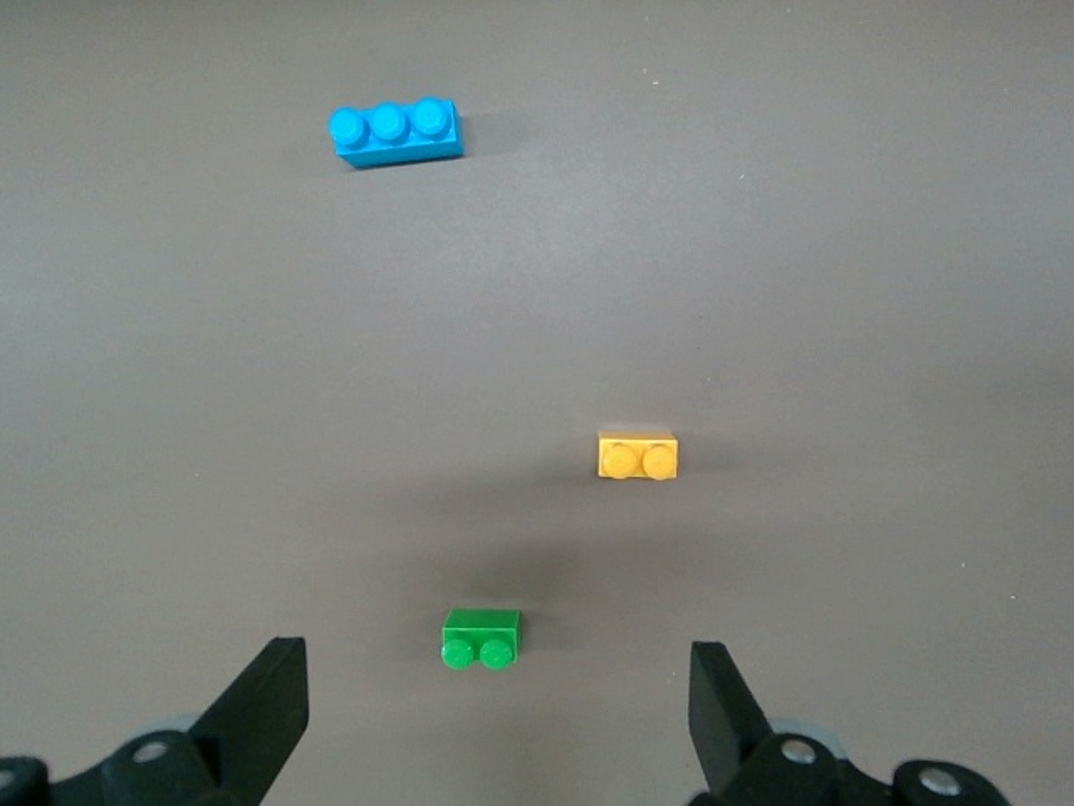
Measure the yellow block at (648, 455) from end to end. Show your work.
Real span: about 6.1 cm
Edges: (600, 454), (677, 457)
Span in the image = sqrt((677 - 600)^2 + (457 - 454)^2) = 77 px
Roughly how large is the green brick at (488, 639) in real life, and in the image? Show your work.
Real span: about 6.3 cm
Edges: (443, 639), (519, 639)
Span in the image = 519 - 443 = 76 px
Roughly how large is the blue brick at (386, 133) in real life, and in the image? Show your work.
Real span: about 9.3 cm
Edges: (335, 139), (460, 125)
Span in the image = sqrt((460 - 335)^2 + (139 - 125)^2) = 126 px
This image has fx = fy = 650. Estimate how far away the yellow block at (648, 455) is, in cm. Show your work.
Depth = focal length * real span / span in the image = 650 * 6.1 / 77 = 51.5 cm
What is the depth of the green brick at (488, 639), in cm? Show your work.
Depth = focal length * real span / span in the image = 650 * 6.3 / 76 = 53.9 cm
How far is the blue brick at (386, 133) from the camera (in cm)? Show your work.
Depth = focal length * real span / span in the image = 650 * 9.3 / 126 = 48.0 cm
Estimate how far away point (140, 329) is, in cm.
55.7
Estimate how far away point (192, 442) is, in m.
0.570
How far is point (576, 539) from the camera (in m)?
0.570
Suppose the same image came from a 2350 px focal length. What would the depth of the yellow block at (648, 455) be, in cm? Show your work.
Depth = focal length * real span / span in the image = 2350 * 6.1 / 77 = 186.2 cm
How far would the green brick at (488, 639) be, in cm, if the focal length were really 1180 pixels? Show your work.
Depth = focal length * real span / span in the image = 1180 * 6.3 / 76 = 97.8 cm
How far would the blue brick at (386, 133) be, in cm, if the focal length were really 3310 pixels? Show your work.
Depth = focal length * real span / span in the image = 3310 * 9.3 / 126 = 244.3 cm
